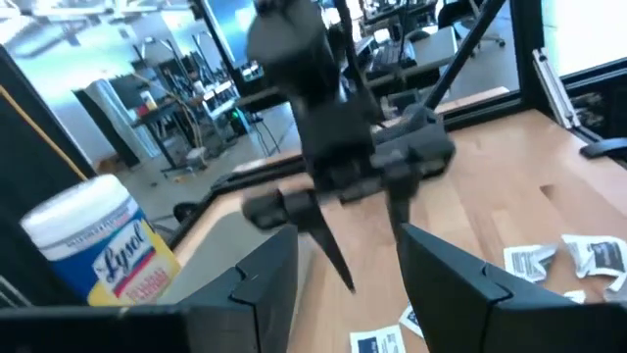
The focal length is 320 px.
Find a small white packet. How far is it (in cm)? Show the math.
Position in the image: (388, 338)
Edges: (350, 338), (402, 338)
Apparent span = 402 - 350 = 52 px
Actual span ≈ 5.1 cm
Depth = focal length × actual span / apparent span = 320 × 5.1 / 52 = 31.4 cm
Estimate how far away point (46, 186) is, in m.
2.081
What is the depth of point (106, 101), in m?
4.316
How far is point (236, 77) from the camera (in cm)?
119.1
